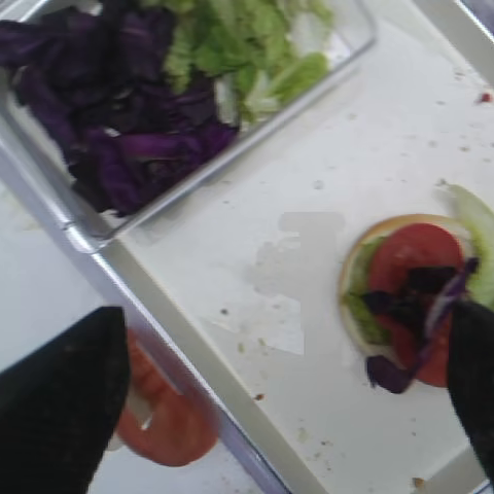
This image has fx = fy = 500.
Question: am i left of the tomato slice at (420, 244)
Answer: Yes

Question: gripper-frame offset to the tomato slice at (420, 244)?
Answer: 2.9 inches right, 1.6 inches down and 5.8 inches forward

